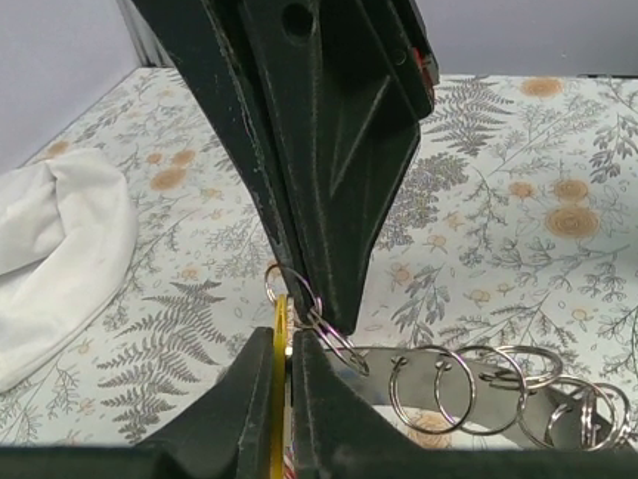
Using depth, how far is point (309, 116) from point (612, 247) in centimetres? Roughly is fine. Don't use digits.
Thirty-seven centimetres
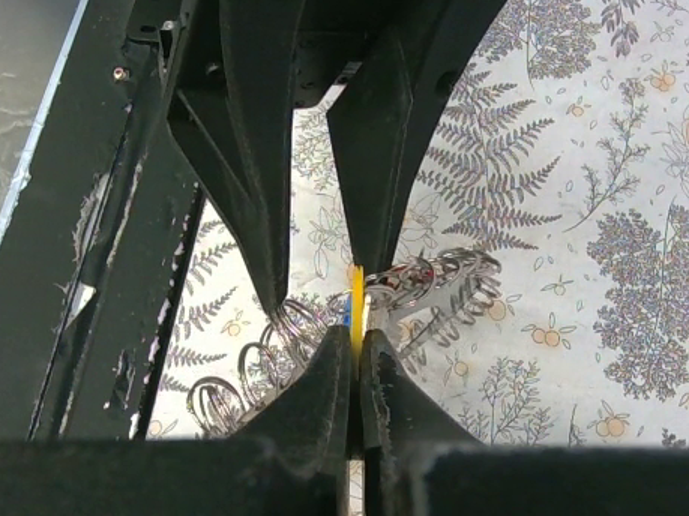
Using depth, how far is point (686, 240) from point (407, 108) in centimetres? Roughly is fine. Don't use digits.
Twenty-seven centimetres
